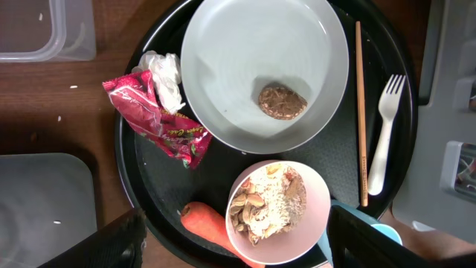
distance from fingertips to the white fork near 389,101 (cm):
30
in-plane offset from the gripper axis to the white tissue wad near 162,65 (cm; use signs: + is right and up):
-7, 3
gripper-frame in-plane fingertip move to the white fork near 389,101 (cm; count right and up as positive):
19, -3
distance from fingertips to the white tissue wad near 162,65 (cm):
18
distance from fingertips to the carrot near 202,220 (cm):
18
